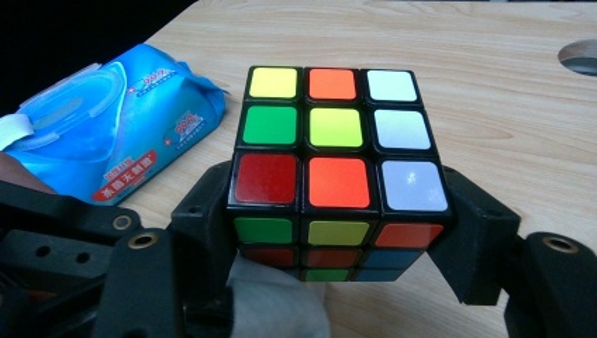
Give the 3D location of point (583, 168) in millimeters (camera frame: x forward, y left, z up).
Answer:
(192, -181, 0)

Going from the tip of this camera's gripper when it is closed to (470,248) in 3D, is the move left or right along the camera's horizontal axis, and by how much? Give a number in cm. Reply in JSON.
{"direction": "right", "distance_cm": 2.8}

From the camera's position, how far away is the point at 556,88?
9.25 inches

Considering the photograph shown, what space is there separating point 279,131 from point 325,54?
0.294 metres

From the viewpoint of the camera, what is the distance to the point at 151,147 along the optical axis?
26.1 cm

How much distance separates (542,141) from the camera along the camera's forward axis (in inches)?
8.29

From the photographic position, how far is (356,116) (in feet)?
0.256

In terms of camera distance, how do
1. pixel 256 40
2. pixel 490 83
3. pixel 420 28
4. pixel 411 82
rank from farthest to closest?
1. pixel 256 40
2. pixel 420 28
3. pixel 490 83
4. pixel 411 82

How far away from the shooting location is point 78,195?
24.1 cm

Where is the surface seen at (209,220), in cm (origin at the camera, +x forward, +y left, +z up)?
(6.1, 1.8, -1.0)

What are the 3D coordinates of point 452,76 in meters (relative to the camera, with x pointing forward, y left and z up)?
(0.271, -0.137, 0.082)

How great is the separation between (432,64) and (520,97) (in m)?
0.081

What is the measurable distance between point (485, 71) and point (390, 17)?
0.139 meters

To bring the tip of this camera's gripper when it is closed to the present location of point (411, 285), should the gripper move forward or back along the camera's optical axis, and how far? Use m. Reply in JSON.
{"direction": "forward", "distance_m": 0.063}

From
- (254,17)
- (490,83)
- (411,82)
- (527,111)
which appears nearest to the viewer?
(411,82)

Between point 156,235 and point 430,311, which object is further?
point 430,311

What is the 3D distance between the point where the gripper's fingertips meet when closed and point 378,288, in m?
0.100

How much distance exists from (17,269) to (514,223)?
11.7 cm

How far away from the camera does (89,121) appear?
0.246 metres

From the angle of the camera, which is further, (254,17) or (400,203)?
(254,17)

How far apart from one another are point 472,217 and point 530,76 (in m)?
0.256

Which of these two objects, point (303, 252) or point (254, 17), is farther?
point (254, 17)

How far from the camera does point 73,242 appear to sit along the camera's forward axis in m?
0.084

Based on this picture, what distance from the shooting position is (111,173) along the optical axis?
0.251 m

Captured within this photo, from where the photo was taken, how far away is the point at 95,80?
27.6cm

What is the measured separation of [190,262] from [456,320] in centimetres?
15.5

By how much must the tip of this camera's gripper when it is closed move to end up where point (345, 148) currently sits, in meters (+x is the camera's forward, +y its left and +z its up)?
(-0.040, -0.002, 0.011)
